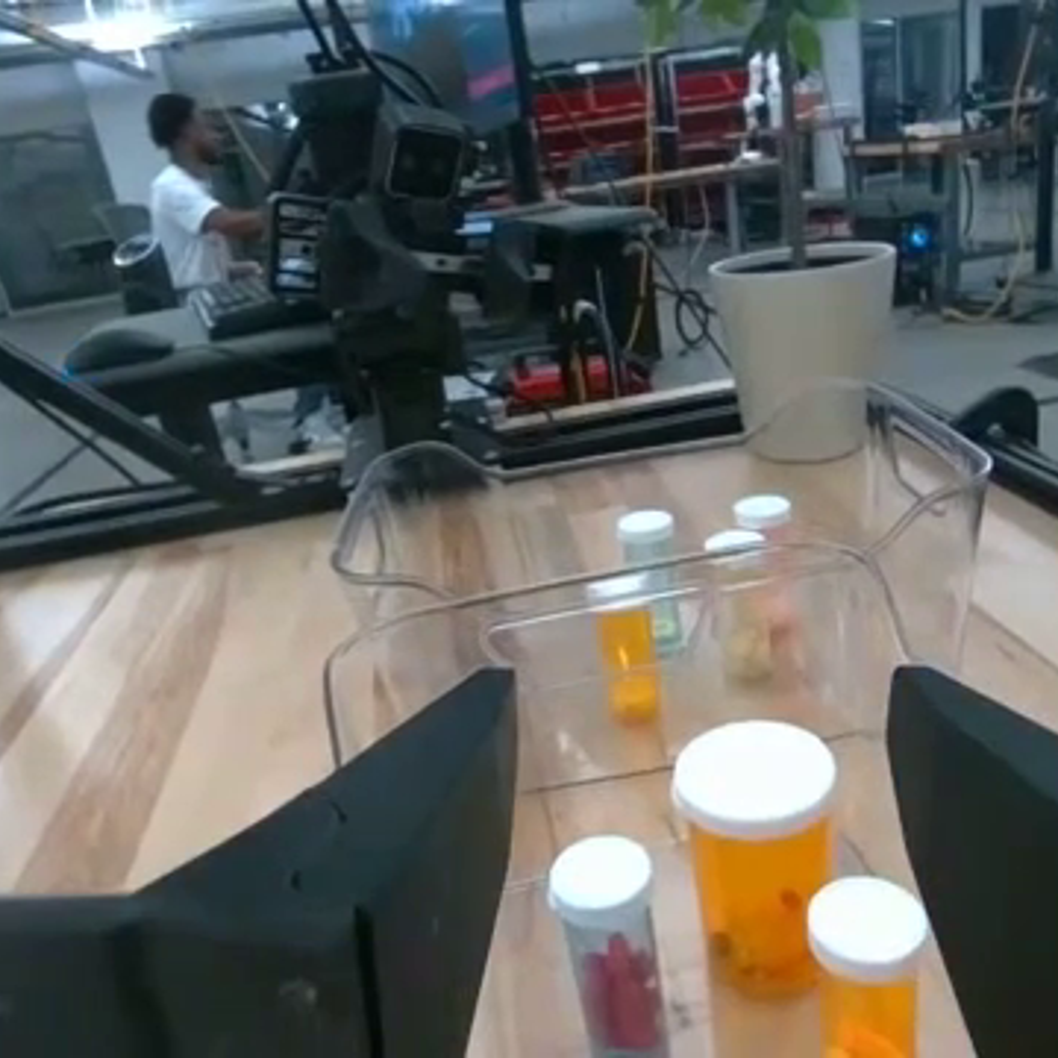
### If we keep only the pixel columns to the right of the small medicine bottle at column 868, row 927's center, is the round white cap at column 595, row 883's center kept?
no

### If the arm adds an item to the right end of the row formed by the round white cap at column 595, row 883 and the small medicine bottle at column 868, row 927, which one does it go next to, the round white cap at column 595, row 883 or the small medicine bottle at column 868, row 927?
the small medicine bottle

